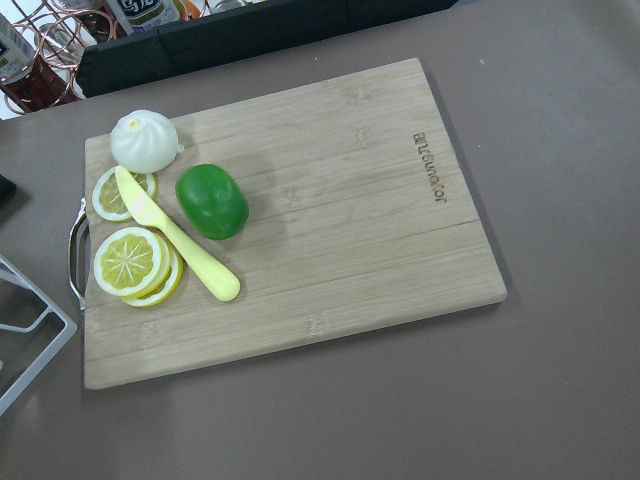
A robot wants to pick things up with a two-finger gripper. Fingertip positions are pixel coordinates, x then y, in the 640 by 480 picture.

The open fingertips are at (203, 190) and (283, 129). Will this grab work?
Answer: No

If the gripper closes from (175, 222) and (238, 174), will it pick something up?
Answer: Yes

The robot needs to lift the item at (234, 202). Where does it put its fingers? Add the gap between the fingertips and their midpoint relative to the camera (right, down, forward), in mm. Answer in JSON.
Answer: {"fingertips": [[183, 236], [249, 183]], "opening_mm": 70, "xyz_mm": [-86, -28, 388]}

